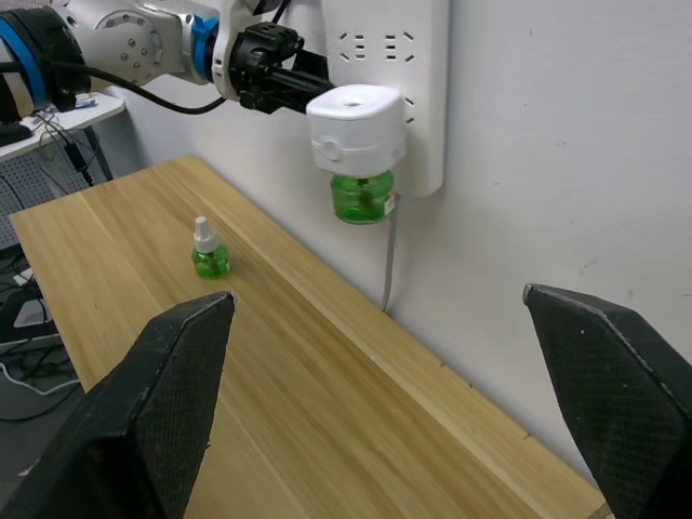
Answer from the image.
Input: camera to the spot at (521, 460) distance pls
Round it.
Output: Roughly 14in from the viewpoint.
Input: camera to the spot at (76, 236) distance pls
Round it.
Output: Roughly 23in from the viewpoint.
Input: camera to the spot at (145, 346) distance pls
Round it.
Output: Roughly 3in from the viewpoint.
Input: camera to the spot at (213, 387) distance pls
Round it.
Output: Roughly 3in from the viewpoint.
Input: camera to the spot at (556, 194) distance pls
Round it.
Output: Roughly 11in from the viewpoint.
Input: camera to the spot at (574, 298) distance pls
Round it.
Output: Roughly 3in from the viewpoint.
